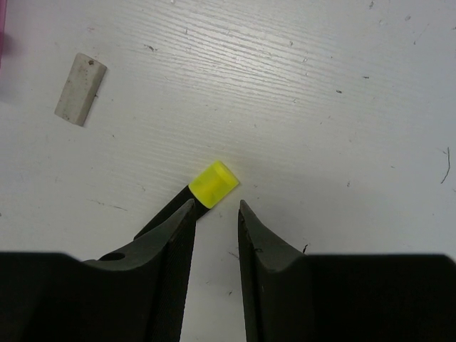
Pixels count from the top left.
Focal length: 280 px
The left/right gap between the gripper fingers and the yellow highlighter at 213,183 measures 0.6 cm left.
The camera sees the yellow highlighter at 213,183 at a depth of 22.4 cm.
